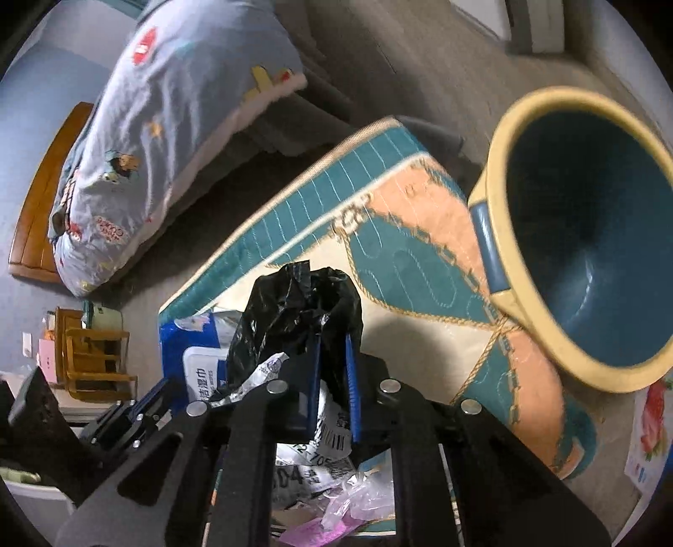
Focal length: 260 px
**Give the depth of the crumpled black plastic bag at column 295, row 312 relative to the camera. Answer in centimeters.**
13.2

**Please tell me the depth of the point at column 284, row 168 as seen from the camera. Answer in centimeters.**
64.0

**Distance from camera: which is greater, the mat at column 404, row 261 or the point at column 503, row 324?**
mat at column 404, row 261

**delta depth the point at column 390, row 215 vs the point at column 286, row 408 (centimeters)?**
14.8

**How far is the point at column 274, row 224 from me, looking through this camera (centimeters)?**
29.1

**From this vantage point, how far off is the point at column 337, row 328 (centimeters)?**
12.0

